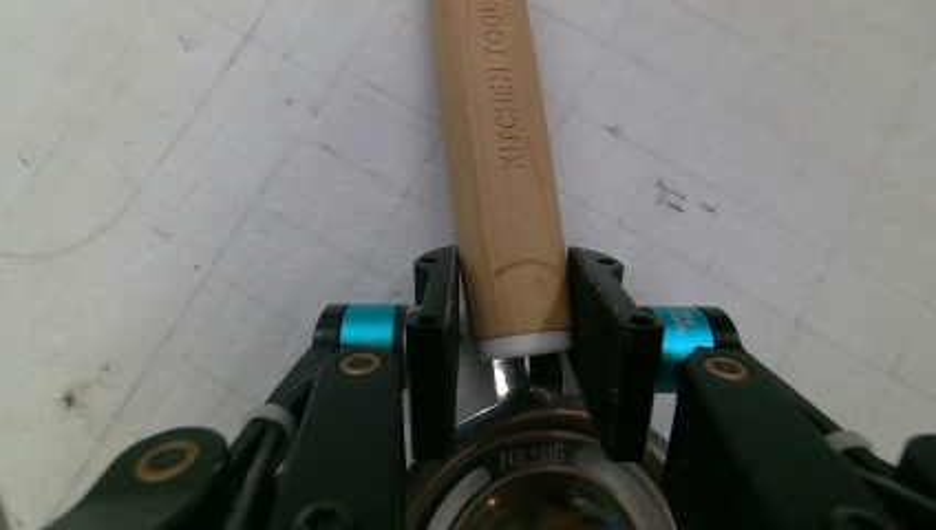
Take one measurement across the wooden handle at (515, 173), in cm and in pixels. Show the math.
Physical size ~ 2.0 cm
Edges: (451, 182), (554, 168)
Size in pixels = sqrt((554 - 451)**2 + (182 - 168)**2) = 104 px
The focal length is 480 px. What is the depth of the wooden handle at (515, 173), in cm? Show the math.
Distance from the camera = focal length * physical size / size in pixels = 480 * 2.0 / 104 = 9.2 cm
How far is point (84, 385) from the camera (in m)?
0.11
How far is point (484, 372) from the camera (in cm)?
9.5
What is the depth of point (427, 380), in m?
0.07
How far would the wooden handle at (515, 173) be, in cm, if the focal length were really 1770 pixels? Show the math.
Distance from the camera = focal length * physical size / size in pixels = 1770 * 2.0 / 104 = 34.0 cm
